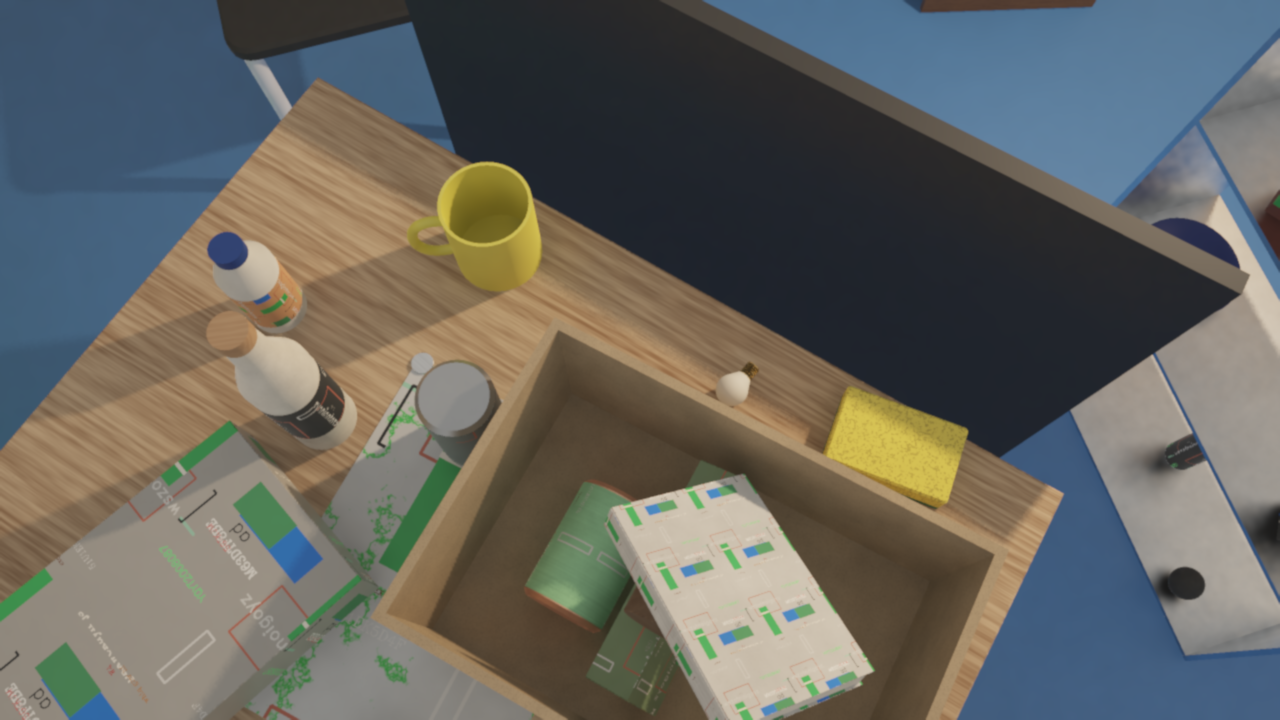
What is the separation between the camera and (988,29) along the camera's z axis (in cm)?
212.2

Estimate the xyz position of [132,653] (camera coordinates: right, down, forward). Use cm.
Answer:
(-41.0, 23.7, 79.3)

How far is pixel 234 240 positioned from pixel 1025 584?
145.4 cm

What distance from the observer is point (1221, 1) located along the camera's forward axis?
214.8cm

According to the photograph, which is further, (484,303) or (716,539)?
(484,303)

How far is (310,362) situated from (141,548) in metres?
0.22

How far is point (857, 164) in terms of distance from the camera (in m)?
0.92

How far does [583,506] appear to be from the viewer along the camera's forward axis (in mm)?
822

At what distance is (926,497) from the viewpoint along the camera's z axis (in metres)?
0.87

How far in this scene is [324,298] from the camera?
0.96 metres

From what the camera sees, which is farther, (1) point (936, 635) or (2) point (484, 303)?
(2) point (484, 303)

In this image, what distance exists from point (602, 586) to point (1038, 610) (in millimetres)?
1201

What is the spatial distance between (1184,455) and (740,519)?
1346 millimetres

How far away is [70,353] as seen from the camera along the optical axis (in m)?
1.87

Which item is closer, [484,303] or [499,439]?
[499,439]

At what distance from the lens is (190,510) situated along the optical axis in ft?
2.73

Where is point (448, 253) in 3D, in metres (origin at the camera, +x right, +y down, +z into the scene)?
(-0.185, -0.103, 0.949)

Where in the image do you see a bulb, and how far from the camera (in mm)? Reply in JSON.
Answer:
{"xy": [736, 385], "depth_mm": 900}

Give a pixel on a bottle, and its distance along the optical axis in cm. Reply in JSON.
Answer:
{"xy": [284, 382], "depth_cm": 76.6}
